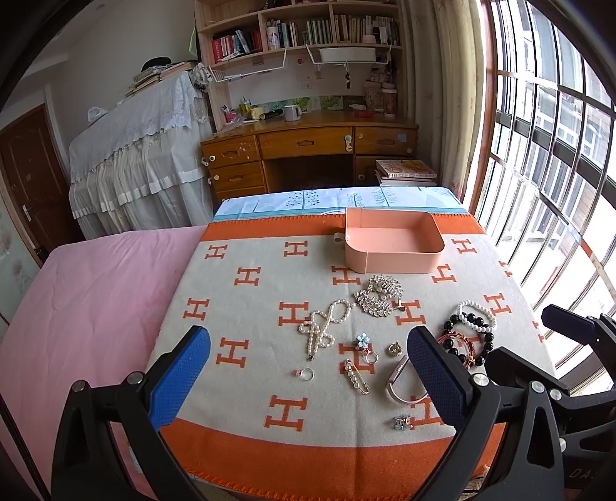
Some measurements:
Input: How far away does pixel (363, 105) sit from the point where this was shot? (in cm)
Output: 128.7 centimetres
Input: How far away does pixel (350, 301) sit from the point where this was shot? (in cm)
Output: 35.6 centimetres
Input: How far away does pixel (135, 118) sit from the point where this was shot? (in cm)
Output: 104.2 centimetres
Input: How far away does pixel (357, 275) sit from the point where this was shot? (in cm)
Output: 39.2 centimetres
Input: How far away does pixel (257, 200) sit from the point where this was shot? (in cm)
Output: 62.7 centimetres
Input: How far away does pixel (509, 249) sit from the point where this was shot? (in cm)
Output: 74.0 centimetres
